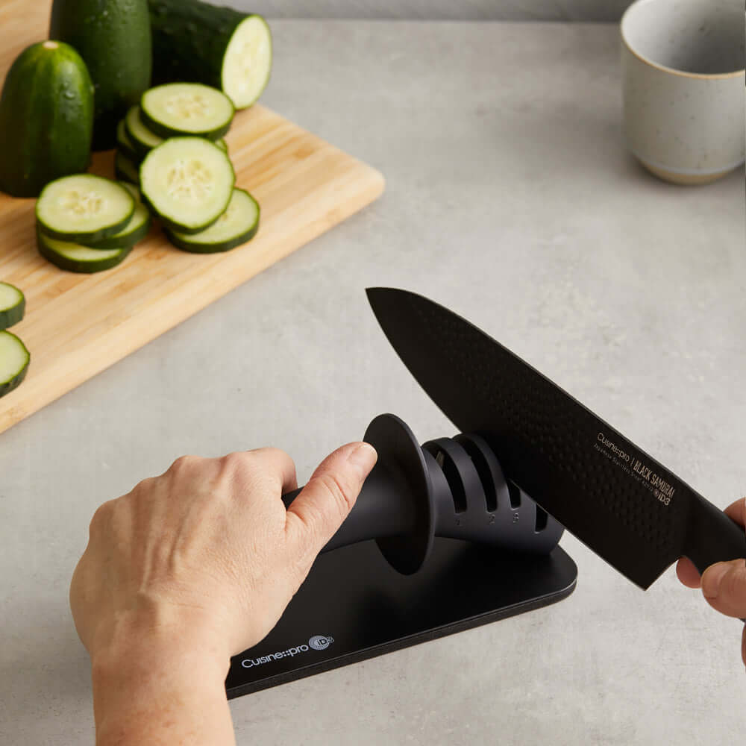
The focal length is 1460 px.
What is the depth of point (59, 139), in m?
0.871
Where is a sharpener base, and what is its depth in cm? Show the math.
Location: (395, 607)
Edge pixels: (231, 661), (571, 559)
Span in the image = √((571 - 231)² + (661 - 559)²) = 355 px
Actual span ≈ 16.6 cm
Distance from the camera = focal length × actual span / span in the image = 1460 × 16.6 / 355 = 68.3 cm
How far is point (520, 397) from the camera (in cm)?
64.1
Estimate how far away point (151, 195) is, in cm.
84.5
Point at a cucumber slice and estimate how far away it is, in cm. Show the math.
Location: (83, 208)
Edge pixels: (36, 210), (134, 205)
Span in the image = √((134 - 36)² + (210 - 205)²) = 98 px
Actual span ≈ 5.7 cm
Distance from the camera = focal length × actual span / span in the image = 1460 × 5.7 / 98 = 84.9 cm
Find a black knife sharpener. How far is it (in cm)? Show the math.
Location: (414, 560)
Edge pixels: (226, 679), (524, 494)
Span in the image = √((524 - 226)² + (679 - 494)²) = 351 px
Actual span ≈ 16.2 cm
Distance from the camera = focal length × actual span / span in the image = 1460 × 16.2 / 351 = 67.4 cm
